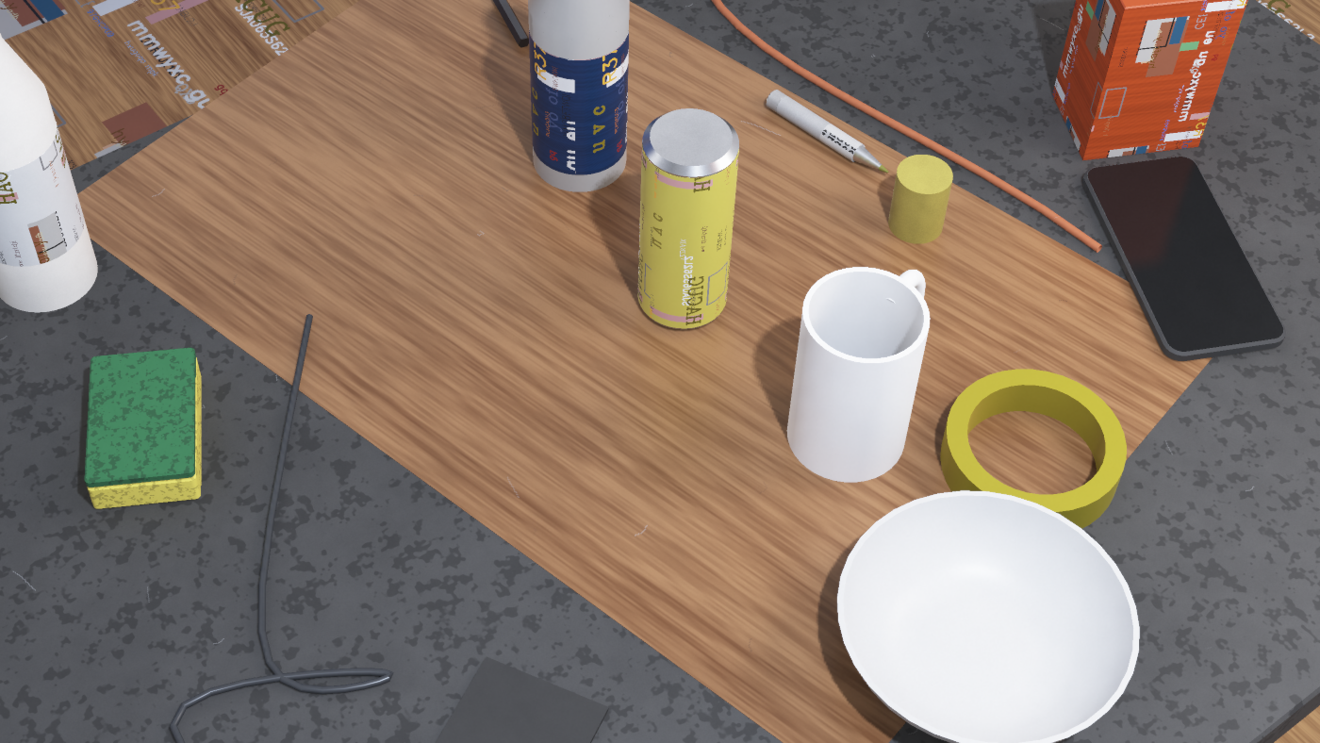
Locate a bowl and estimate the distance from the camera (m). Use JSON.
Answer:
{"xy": [987, 619], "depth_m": 1.006}

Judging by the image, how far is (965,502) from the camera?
39.98 inches

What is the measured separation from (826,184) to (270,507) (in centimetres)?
40.8

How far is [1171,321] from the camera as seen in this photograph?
113.6 cm

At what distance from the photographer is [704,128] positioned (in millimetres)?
1048

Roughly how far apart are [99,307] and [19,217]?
84mm

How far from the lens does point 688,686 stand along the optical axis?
981 mm

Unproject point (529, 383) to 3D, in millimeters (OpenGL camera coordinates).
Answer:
(-75, -7, -1103)

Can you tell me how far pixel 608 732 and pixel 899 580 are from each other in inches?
6.85

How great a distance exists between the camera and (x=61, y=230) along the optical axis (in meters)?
1.092

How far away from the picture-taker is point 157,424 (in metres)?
1.044

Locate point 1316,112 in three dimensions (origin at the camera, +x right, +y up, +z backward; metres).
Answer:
(0.433, 0.171, -1.267)

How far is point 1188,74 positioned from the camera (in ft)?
3.900

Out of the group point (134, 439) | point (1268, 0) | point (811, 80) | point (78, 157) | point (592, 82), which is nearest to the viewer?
point (134, 439)

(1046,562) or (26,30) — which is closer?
(1046,562)

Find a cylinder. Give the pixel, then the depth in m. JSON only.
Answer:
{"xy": [920, 199], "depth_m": 1.152}

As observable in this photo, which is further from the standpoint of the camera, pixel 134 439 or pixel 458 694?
pixel 134 439

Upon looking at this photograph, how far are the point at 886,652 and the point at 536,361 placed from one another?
272 mm

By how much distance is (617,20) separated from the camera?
3.640 ft
